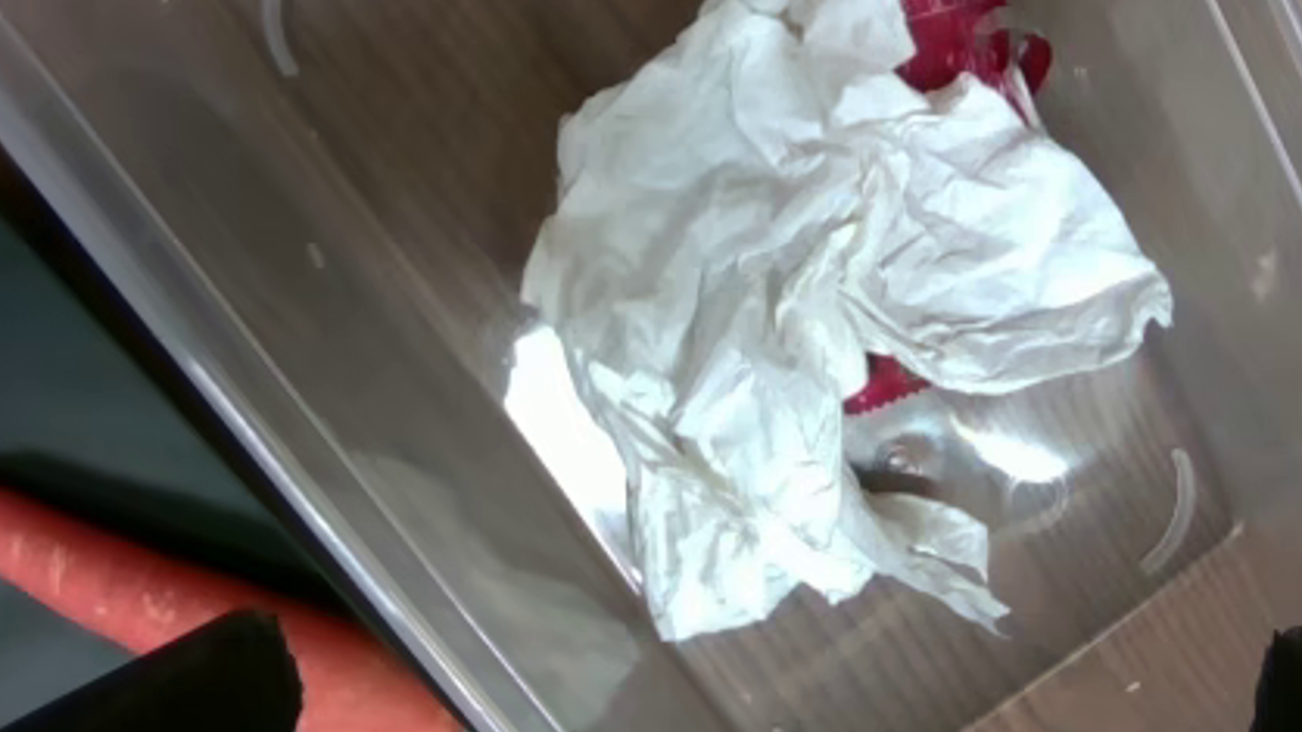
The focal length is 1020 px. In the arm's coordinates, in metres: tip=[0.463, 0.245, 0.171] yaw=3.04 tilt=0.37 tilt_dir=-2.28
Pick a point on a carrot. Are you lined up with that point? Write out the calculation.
Carrot: at (135, 596)
Going straight down, the gripper lands at: (647, 365)
Offset right in the picture ≈ -0.116 m
Offset up in the picture ≈ -0.054 m
Picture right, in the arm's axes = (cos(yaw), sin(yaw)) = (cos(3.04), sin(3.04)) = (-0.995, 0.101)
Picture up, in the arm's axes = (-sin(yaw), cos(yaw)) = (-0.101, -0.995)
Move = offset right * picture right + offset up * picture up = -0.116 * (-0.995, 0.101) + (-0.054) * (-0.101, -0.995) = (0.121, 0.042) m
Goal = tip + move = (0.463, 0.245) + (0.121, 0.042) = (0.584, 0.287) m
Length of the move = sqrt(0.121^2 + 0.042^2) = 0.128 m
Lined up (within 0.02 m)? 0.128 >= 0.02, so no
